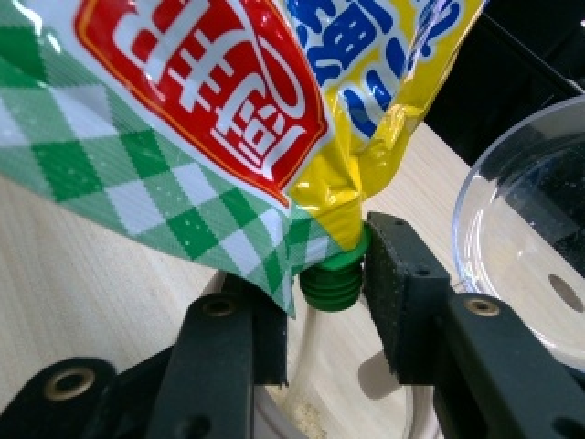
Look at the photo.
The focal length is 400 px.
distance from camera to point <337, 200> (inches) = 3.2
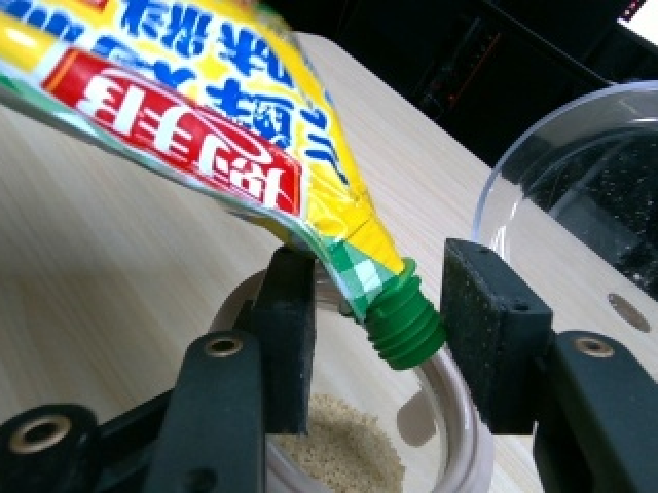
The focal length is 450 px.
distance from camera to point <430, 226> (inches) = 15.4
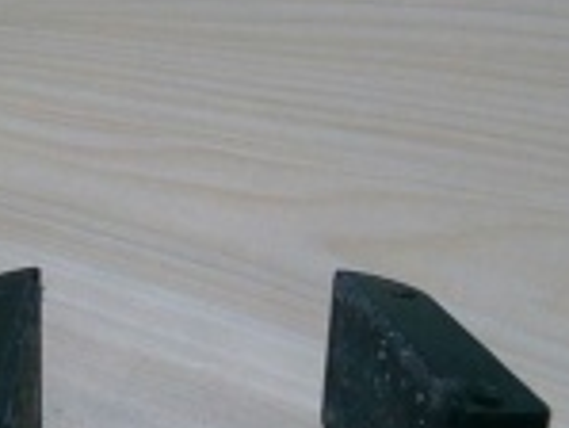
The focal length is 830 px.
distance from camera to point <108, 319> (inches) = 8.9
